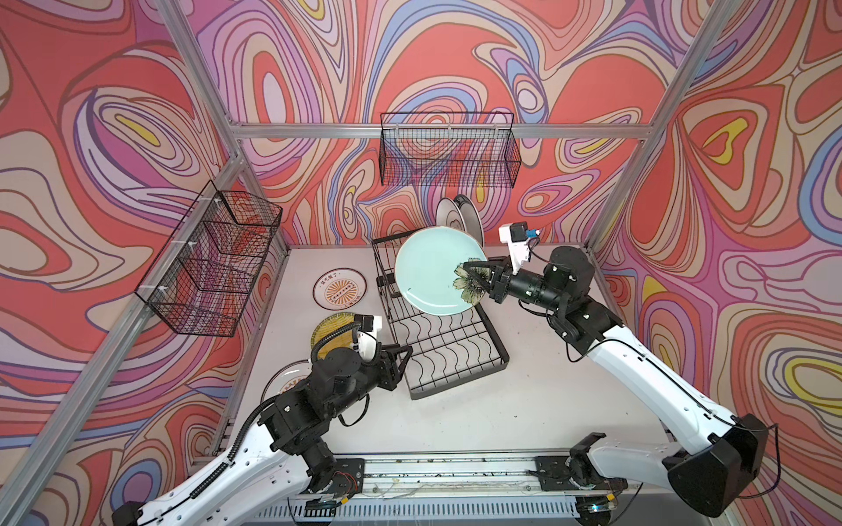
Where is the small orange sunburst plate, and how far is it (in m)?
(337, 289), 1.098 m
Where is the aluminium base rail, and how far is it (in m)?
(476, 489), 0.744 m
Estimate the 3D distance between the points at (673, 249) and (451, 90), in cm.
72.9
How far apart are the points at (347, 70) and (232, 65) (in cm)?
28.2
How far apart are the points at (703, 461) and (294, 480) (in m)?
0.64
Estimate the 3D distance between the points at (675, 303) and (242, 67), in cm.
126.5
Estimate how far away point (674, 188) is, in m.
0.85
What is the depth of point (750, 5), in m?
0.66
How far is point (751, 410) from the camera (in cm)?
65.7
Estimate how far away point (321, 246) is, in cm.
127.1
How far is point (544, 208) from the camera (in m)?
1.15
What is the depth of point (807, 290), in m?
0.56
